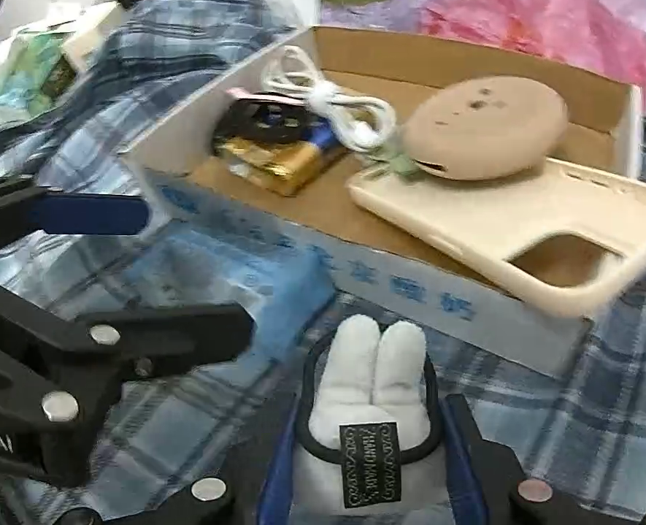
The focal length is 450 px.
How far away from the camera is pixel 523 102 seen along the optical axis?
181 millimetres

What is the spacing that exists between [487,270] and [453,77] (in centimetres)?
19.5

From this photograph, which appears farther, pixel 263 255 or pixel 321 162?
pixel 321 162

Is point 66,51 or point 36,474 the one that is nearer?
point 36,474

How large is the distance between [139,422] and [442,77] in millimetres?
269

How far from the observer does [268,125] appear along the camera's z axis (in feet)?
0.80

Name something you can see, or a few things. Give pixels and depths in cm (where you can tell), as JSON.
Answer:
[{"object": "beige phone case", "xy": [528, 232], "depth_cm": 14.7}, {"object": "hair tie", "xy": [367, 409]}]

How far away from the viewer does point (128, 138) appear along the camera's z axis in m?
0.31

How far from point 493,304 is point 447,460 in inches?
2.16

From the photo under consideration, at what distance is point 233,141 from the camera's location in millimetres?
250

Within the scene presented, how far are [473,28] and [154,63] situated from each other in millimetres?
285

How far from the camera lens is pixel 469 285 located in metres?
0.13

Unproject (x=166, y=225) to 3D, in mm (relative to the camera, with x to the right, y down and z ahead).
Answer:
(-88, -21, 243)

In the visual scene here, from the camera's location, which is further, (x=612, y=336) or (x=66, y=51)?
(x=66, y=51)

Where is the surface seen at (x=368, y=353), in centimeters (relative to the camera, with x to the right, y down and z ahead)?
(1.1, 2.3, 11.1)

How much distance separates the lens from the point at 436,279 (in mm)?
140

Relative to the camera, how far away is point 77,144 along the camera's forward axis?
0.32m

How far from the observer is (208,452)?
0.483 feet
